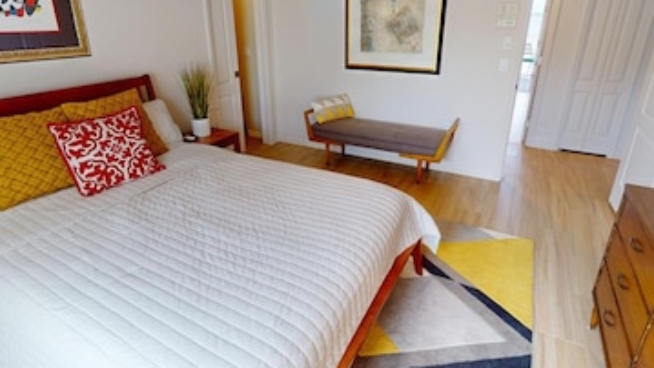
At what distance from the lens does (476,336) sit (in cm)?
192

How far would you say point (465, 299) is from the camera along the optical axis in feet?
7.01

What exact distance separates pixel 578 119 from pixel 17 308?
4.93 meters

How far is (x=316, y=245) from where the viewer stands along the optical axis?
4.98 feet

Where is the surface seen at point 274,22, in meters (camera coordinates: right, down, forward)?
(-0.60, -1.83, 4.00)

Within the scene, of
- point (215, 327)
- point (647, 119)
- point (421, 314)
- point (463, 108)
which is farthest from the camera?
point (463, 108)

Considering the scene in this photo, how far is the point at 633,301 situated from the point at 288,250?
1.29 m

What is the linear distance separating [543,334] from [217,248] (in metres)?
1.63

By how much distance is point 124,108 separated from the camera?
7.70ft

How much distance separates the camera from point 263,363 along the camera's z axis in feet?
3.46

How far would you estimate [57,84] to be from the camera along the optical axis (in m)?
2.34

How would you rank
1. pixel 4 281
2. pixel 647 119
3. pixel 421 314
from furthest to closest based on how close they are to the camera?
1. pixel 647 119
2. pixel 421 314
3. pixel 4 281

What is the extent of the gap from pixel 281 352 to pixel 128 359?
16.3 inches

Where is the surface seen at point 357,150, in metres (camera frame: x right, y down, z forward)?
(0.34, -0.41, 4.12)

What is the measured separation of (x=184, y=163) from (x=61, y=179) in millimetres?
639

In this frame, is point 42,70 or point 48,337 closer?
point 48,337

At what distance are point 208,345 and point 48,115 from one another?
1766 millimetres

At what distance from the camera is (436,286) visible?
7.31 ft

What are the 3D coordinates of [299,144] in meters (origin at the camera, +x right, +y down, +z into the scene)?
(-0.34, -0.51, 4.47)

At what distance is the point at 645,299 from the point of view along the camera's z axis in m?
1.31

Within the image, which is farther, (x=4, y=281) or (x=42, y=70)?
(x=42, y=70)

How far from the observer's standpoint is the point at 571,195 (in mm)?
3263

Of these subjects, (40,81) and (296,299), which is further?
(40,81)
